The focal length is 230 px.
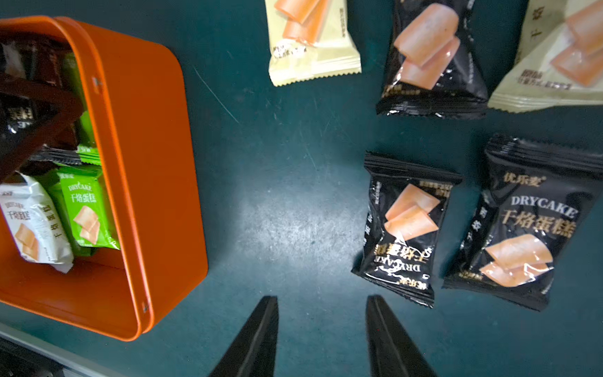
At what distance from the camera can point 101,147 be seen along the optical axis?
0.417 feet

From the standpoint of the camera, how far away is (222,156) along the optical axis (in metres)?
0.18

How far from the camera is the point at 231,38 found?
15.3cm

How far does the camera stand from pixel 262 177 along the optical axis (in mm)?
172

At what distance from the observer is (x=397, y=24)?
105mm

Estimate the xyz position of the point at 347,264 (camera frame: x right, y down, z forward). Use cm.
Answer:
(3.3, 5.0, 16.9)

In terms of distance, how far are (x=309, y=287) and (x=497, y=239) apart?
0.12m

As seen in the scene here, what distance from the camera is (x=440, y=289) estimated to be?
0.15 metres

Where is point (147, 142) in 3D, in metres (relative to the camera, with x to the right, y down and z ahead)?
(-0.095, -0.026, 0.147)

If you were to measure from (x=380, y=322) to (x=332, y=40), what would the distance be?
0.12 metres

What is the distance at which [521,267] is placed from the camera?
121mm

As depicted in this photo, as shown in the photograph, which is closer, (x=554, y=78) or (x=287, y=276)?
(x=554, y=78)

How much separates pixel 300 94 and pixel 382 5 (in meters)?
0.06

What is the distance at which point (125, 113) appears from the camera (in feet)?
0.44

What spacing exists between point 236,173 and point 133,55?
0.09 meters

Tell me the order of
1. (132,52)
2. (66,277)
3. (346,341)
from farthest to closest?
(66,277)
(346,341)
(132,52)

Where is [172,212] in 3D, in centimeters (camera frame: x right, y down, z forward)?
(-9.0, 1.6, 16.8)

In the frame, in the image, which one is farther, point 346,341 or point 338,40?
point 346,341

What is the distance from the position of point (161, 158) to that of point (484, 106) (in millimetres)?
188

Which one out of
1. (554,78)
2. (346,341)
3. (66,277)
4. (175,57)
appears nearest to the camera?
(554,78)

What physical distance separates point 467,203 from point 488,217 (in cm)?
1.4

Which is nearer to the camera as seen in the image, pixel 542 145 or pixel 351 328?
pixel 542 145

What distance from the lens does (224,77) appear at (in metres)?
0.16
